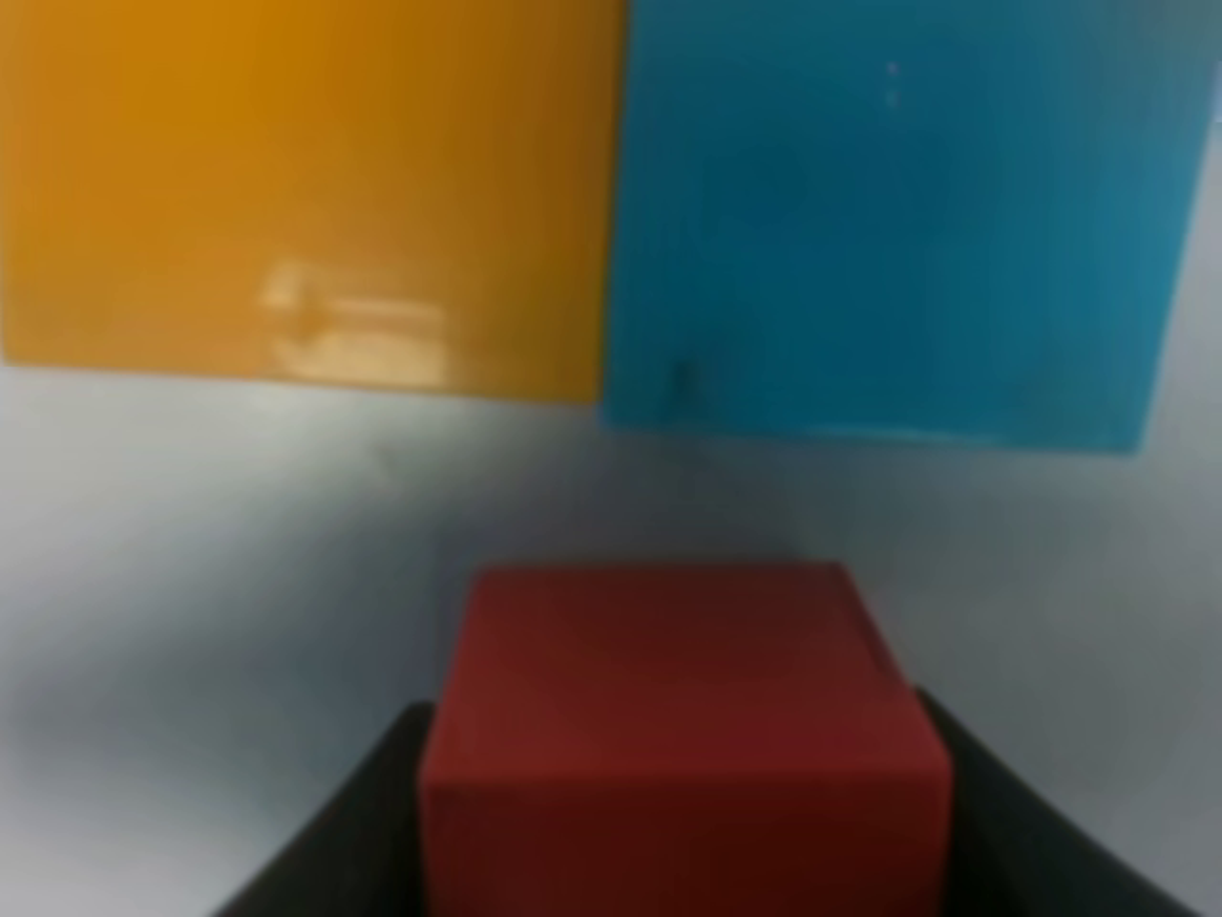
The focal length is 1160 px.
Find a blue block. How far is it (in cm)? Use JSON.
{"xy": [902, 214], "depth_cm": 8.5}
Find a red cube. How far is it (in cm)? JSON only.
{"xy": [663, 740], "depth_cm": 9.7}
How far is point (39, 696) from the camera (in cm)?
12.6
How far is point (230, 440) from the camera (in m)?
0.12
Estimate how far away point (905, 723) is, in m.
0.10
